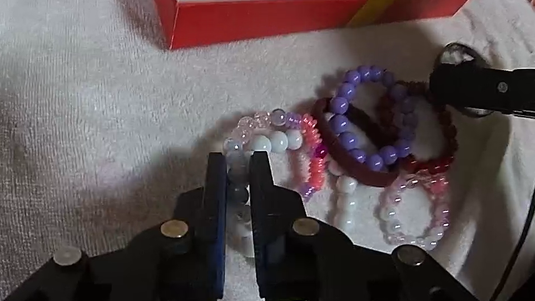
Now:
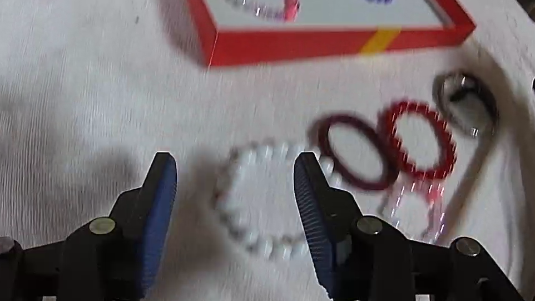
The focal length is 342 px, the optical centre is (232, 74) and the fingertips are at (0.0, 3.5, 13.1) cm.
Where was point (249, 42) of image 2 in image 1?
[218, 16]
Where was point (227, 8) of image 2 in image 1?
out of view
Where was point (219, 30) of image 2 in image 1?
[180, 5]
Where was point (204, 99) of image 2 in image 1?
[166, 87]
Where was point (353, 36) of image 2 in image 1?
[340, 7]
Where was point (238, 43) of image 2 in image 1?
[205, 17]
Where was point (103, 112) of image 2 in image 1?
[46, 111]
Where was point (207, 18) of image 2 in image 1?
out of view
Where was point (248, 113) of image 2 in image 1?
[220, 101]
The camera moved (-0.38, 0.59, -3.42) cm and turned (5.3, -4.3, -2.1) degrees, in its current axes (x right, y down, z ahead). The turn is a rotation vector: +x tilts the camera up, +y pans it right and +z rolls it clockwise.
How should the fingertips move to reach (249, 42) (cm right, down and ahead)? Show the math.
In image 1: (218, 16)
Lens distortion: small
Without the rotation = (218, 16) rotated by (-5.3, 4.3, 2.1) degrees = (245, 48)
Shift in y = 48 - 42 = 6 px, too small to triangulate
Estimated depth ~ 19.2 cm
Right of the camera = (x - centre x) * depth / focal length = (249 - 232) * 19.2 / 342 = 1.0 cm
Down from the camera = (y - centre y) * depth / focal length = (42 - 74) * 19.2 / 342 = -1.8 cm
Offset = (right, down, depth) - fingertips = (1.0, -1.8, 19.2) - (0.0, 3.5, 13.1) = (1.0, -5.3, 6.1) cm
Between the fingers? no
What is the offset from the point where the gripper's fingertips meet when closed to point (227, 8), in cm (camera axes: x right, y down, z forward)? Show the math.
In image 1: out of view, so can't triangulate
Estimated depth ~ 23.7 cm
Right of the camera = (x - centre x) * depth / focal length = (227 - 232) * 23.7 / 342 = -0.3 cm
Down from the camera = (y - centre y) * depth / focal length = (8 - 74) * 23.7 / 342 = -4.6 cm
Offset = (right, down, depth) - fingertips = (-0.3, -4.6, 23.7) - (0.0, 3.5, 13.1) = (-0.3, -8.1, 10.6) cm
Between the fingers? no
